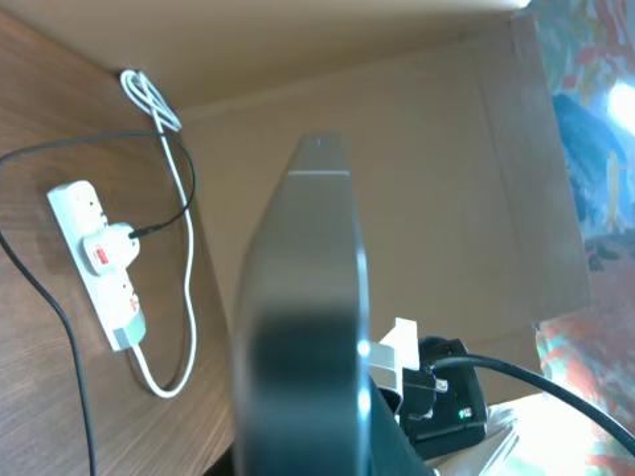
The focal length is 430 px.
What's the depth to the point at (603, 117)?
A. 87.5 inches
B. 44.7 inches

A

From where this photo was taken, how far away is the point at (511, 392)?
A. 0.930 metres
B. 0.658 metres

A

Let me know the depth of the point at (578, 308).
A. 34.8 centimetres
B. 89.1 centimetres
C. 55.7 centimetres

B

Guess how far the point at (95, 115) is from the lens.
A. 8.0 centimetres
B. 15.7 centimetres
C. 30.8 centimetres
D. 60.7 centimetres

D

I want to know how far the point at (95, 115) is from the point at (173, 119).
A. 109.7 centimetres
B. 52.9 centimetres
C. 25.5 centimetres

C

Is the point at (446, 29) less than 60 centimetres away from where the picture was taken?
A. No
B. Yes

A

